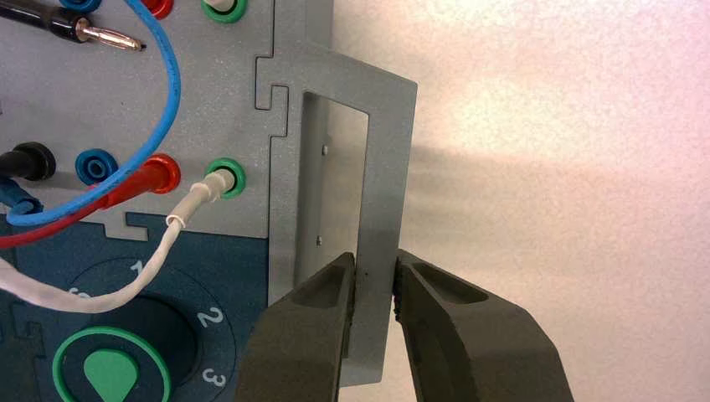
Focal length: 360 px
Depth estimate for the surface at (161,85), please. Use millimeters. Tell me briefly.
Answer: 114 mm from the camera.
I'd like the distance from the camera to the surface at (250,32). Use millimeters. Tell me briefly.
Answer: Looks like 108 mm.
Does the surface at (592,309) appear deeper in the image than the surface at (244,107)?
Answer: Yep
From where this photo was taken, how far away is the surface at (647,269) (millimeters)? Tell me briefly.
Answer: Approximately 197 mm.
